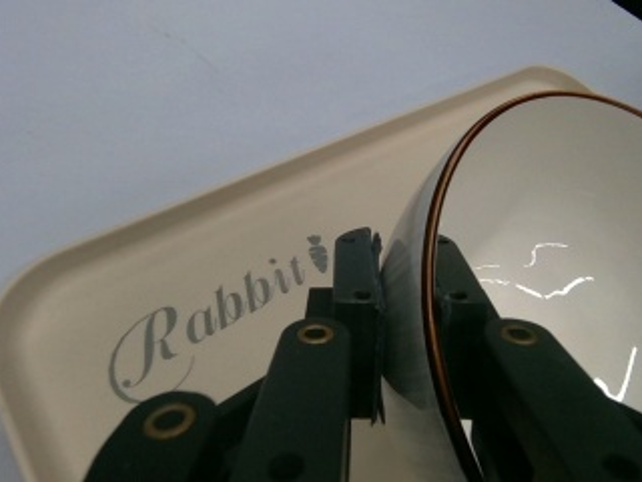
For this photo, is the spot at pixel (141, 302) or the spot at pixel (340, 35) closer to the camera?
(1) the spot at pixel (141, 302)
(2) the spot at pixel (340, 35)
1
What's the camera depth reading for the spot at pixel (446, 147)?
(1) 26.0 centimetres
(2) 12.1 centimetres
1
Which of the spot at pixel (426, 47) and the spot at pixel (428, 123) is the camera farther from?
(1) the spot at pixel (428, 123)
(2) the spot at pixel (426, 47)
2
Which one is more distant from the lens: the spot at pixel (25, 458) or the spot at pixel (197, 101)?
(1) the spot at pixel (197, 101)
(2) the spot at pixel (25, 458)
1
